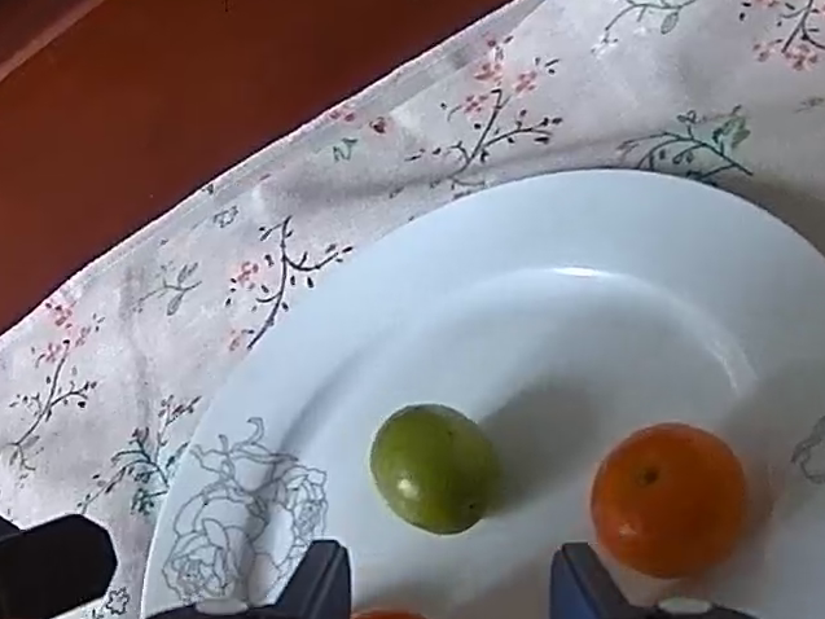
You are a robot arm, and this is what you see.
* **the green fruit at 435,470 - width (centimeters):** 3
* **true width of the orange at 672,487 (centimeters):** 3
* **foreground pick, the plate at 586,306 vs the green fruit at 435,470:** green fruit
